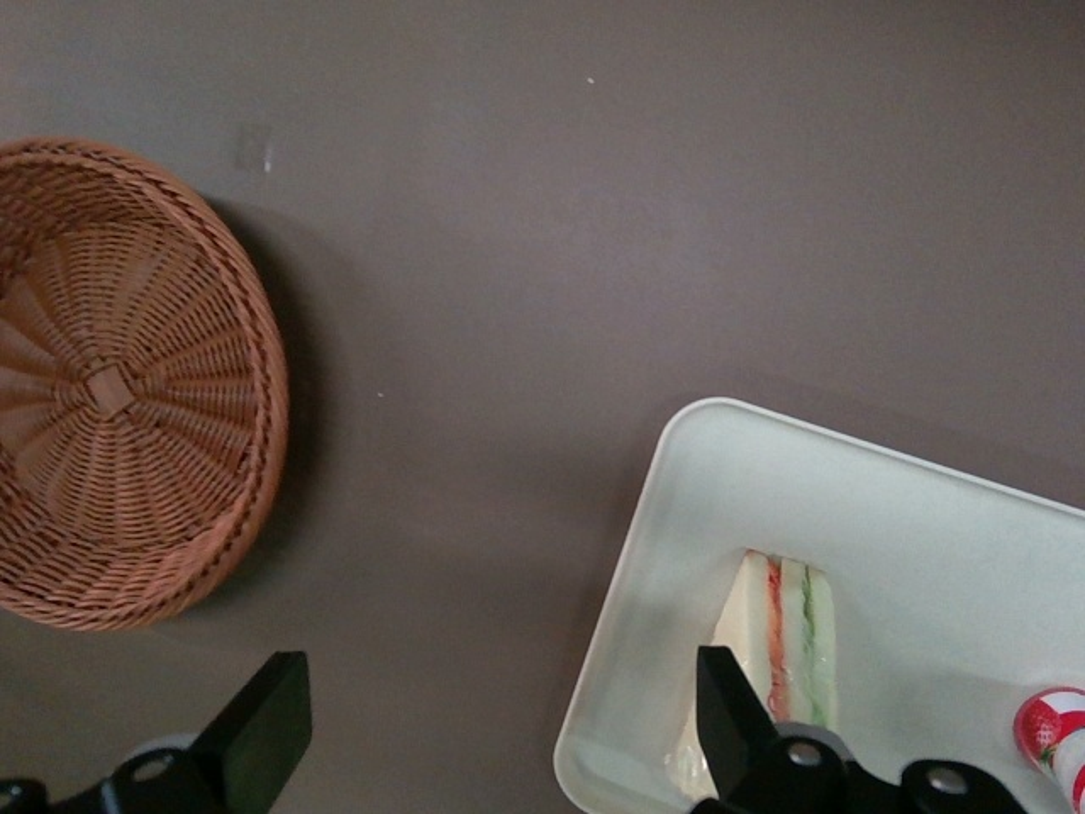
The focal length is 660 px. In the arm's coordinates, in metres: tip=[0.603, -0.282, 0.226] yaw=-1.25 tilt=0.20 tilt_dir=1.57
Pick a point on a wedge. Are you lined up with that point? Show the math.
Wedge: pixel (770, 655)
Where the gripper would land: (598, 465)
Gap right in the picture ≈ 0.094 m
Gap up in the picture ≈ -0.092 m
Picture right, in the arm's axes = (cos(yaw), sin(yaw)) = (cos(-1.25), sin(-1.25)) = (0.315, -0.949)
Picture up, in the arm's axes = (-sin(yaw), cos(yaw)) = (0.949, 0.315)
Move = gap right × picture right + gap up × picture up = 0.094 × (0.315, -0.949) + (-0.092) × (0.949, 0.315) = (-0.058, -0.118) m
Goal = tip + move = (0.603, -0.282) + (-0.058, -0.118) = (0.545, -0.400) m
Distance to move = √((-0.058)² + (-0.118)²) = 0.131 m
Lined up (within 0.02 m)? 0.131 ≥ 0.02, so no
